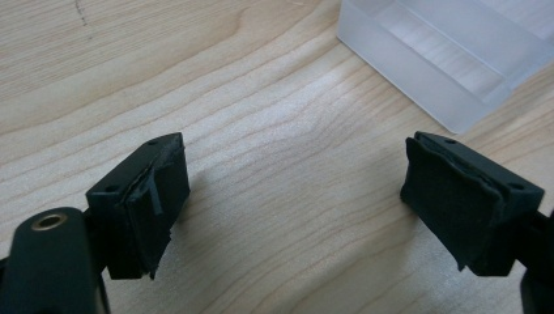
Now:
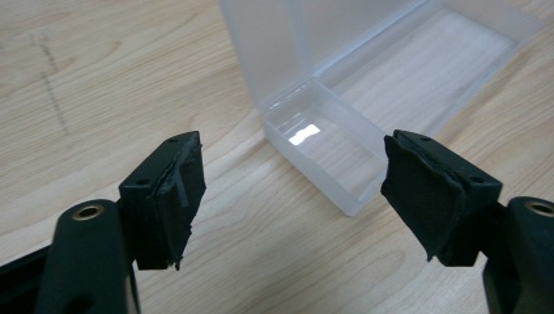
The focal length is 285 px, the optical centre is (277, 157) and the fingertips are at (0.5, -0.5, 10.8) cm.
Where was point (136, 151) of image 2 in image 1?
[171, 46]
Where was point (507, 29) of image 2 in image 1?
out of view
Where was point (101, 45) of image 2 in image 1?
out of view
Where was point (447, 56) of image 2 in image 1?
out of view
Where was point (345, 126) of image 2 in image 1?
[441, 28]
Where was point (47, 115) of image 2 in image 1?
[62, 2]
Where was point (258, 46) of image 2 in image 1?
out of view
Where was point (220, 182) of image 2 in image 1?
[280, 86]
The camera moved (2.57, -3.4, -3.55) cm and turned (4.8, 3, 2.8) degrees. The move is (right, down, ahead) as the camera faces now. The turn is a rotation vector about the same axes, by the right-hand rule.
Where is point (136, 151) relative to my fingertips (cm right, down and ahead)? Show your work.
Match in image 1: (171, 46)
Lens distortion: small
With the camera's turn undone = (171, 46) rotated by (-4.8, -3, -2.8) degrees = (152, 76)
Disparity in y = 76 − 151 = -75 px
Pixels from centre = 76 − 157 = -81 px
Depth = (focal length × move down − pixels from centre × move ahead) ÷ disparity = (285 × (-3.4) − (-81) × (-3.55)) ÷ (-75) = (-969 − 287.55) ÷ (-75) = -1256.55 ÷ (-75) = 16.8 cm
Right of the camera = (x − centre x) × depth ÷ focal length = (136 − 277) × 16.8 ÷ 285 = -8.3 cm
Down from the camera = (y − centre y) × depth ÷ focal length = (151 − 157) × 16.8 ÷ 285 = -0.4 cm
From the fingertips = (right, down, depth) − fingertips = (-8.3, -0.4, 16.8) − (0.5, -0.5, 10.8) = (-8.8, 0.1, 6.0) cm
Would closing now pinch that exact spot? no
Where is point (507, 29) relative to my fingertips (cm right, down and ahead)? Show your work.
Match in image 1: out of view, so can't triangulate
Depth ≈ 23.3 cm
Right of the camera ≈ 19.1 cm
Down from the camera ≈ -10.6 cm
From the fingertips = (right, down, depth) − fingertips = (19.1, -10.6, 23.3) − (0.5, -0.5, 10.8) = (18.6, -10.1, 12.5) cm
Would closing now pinch that exact spot? no
